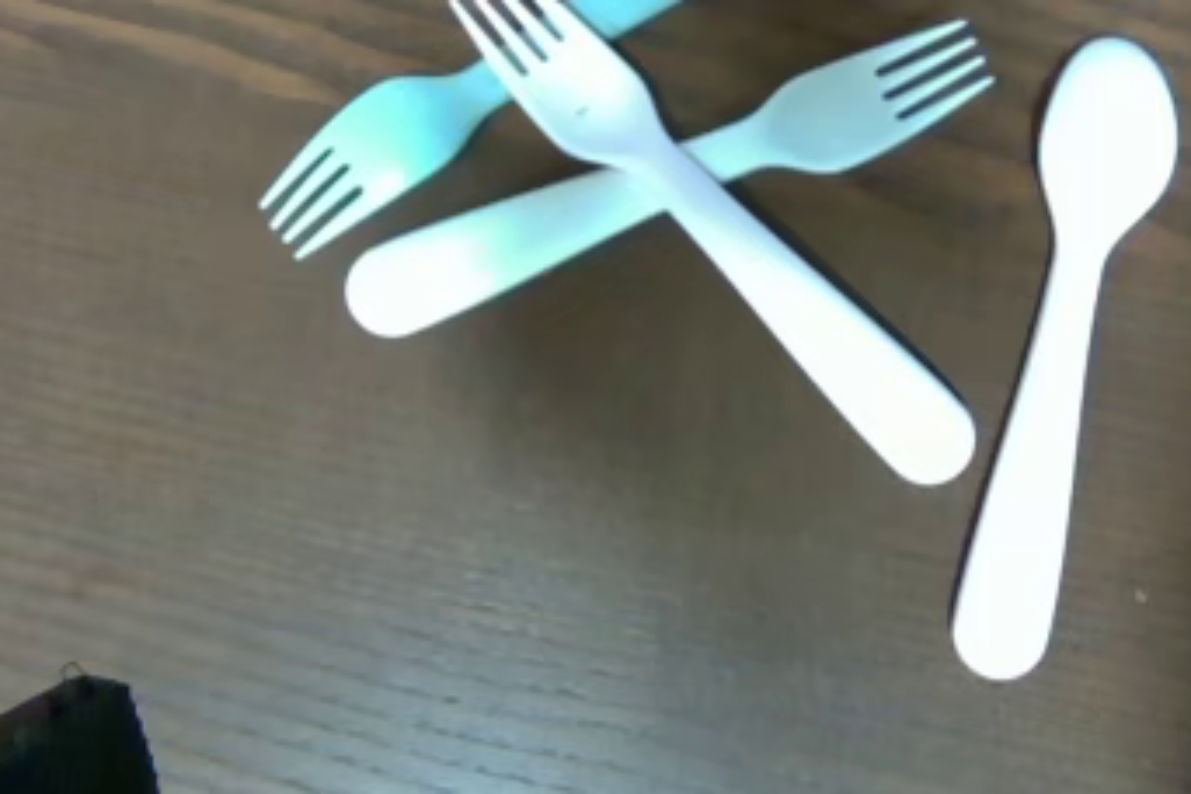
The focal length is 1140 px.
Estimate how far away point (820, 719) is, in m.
0.258
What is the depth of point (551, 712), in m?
0.256
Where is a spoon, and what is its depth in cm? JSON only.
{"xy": [1109, 127], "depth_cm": 28.0}
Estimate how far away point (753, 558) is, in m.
0.263
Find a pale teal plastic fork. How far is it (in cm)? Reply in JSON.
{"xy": [402, 127], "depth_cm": 26.7}
